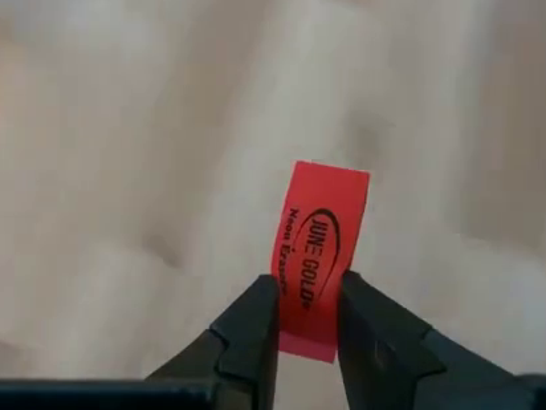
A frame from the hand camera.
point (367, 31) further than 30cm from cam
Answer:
No
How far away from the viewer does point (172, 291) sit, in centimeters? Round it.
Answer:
17cm
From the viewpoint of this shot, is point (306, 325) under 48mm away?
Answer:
No
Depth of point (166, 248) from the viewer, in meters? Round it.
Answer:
0.17m
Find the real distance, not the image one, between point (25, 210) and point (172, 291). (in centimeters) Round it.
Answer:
7cm
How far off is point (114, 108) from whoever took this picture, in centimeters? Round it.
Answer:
19cm
